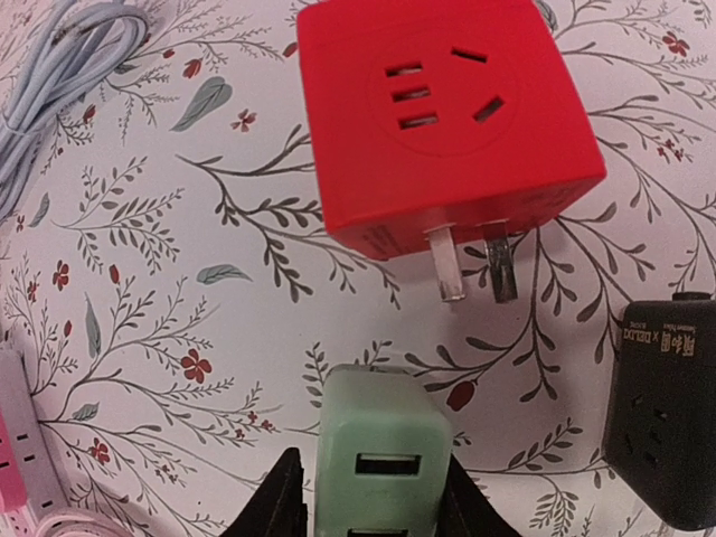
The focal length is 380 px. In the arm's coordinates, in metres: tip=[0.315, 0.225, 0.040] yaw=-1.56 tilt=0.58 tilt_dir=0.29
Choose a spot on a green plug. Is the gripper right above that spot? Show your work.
Green plug: at (379, 442)
Spot straight below the gripper: (364, 463)
Gap right in the picture ≈ 0.008 m
Gap up in the picture ≈ 0.016 m
Picture right, in the arm's axes = (cos(yaw), sin(yaw)) = (cos(-1.56), sin(-1.56)) = (0.011, -1.000)
Picture up, in the arm's axes = (-sin(yaw), cos(yaw)) = (1.000, 0.011)
Move = gap right * picture right + gap up * picture up = 0.008 * (0.011, -1.000) + 0.016 * (1.000, 0.011) = (0.016, -0.008) m
Goal = tip + move = (0.315, 0.225) + (0.016, -0.008) = (0.331, 0.217) m
Distance to move = sqrt(0.016^2 + (-0.008)^2) = 0.018 m
Lined up (within 0.02 m)? 0.018 < 0.02, so yes
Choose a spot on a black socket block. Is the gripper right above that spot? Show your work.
Black socket block: at (666, 415)
Spot straight below the gripper: (364, 463)
Gap right in the picture ≈ 0.080 m
Gap up in the picture ≈ 0.010 m
Picture right, in the arm's axes = (cos(yaw), sin(yaw)) = (cos(-1.56), sin(-1.56)) = (0.011, -1.000)
Picture up, in the arm's axes = (-sin(yaw), cos(yaw)) = (1.000, 0.011)
Move = gap right * picture right + gap up * picture up = 0.080 * (0.011, -1.000) + 0.010 * (1.000, 0.011) = (0.011, -0.080) m
Goal = tip + move = (0.315, 0.225) + (0.011, -0.080) = (0.326, 0.145) m
Distance to move = sqrt(0.011^2 + (-0.080)^2) = 0.081 m
Lined up (within 0.02 m)? 0.081 >= 0.02, so no
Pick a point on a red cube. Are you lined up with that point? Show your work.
Red cube: at (442, 124)
Spot straight below the gripper: (364, 463)
Gap right in the picture ≈ 0.023 m
Gap up in the picture ≈ 0.076 m
Picture right, in the arm's axes = (cos(yaw), sin(yaw)) = (cos(-1.56), sin(-1.56)) = (0.011, -1.000)
Picture up, in the arm's axes = (-sin(yaw), cos(yaw)) = (1.000, 0.011)
Move = gap right * picture right + gap up * picture up = 0.023 * (0.011, -1.000) + 0.076 * (1.000, 0.011) = (0.076, -0.022) m
Goal = tip + move = (0.315, 0.225) + (0.076, -0.022) = (0.391, 0.203) m
Distance to move = sqrt(0.076^2 + (-0.022)^2) = 0.079 m
Lined up (within 0.02 m)? 0.079 >= 0.02, so no
